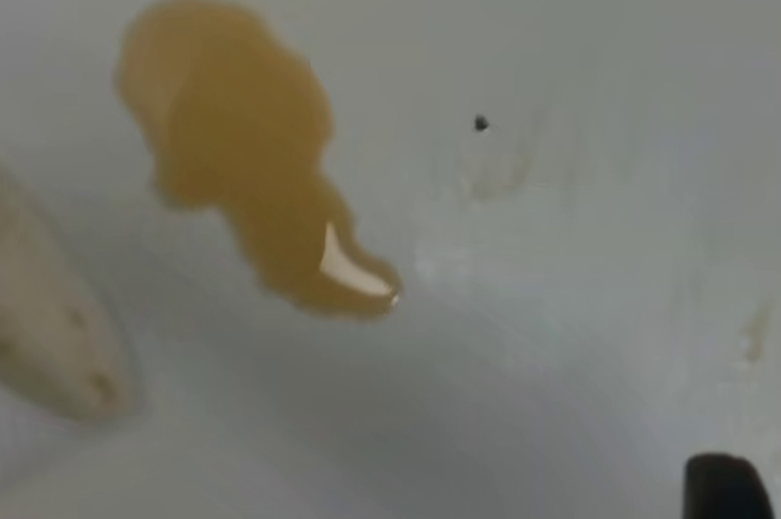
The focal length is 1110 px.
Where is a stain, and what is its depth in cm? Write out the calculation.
Pixel: (229, 107)
Opposite edges: (165, 200), (331, 134)
Size in the image = sqrt((331 - 165)**2 + (200 - 134)**2) = 179 px
True size ~ 4.8 cm
Depth = focal length * true size / size in the image = 1110 * 4.8 / 179 = 29.8 cm
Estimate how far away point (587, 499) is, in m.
0.307
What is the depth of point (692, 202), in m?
0.320
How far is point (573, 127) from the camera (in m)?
0.317
